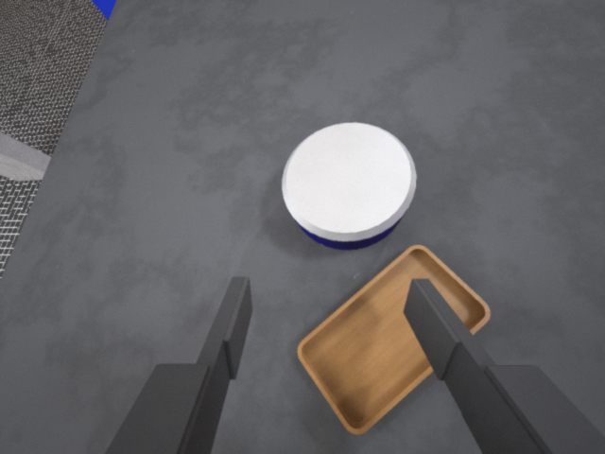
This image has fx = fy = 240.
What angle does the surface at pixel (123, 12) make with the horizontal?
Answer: 0°
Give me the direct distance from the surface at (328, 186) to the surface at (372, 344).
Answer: 10 cm
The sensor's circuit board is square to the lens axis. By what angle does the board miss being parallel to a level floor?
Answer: 21°
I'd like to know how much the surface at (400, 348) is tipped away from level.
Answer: 0°
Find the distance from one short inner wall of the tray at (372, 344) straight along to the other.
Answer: 10 cm
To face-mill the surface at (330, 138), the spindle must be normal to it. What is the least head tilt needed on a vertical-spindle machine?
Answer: 0°
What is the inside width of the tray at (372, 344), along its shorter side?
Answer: 5 cm
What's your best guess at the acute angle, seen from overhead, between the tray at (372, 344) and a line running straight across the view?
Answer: 39°
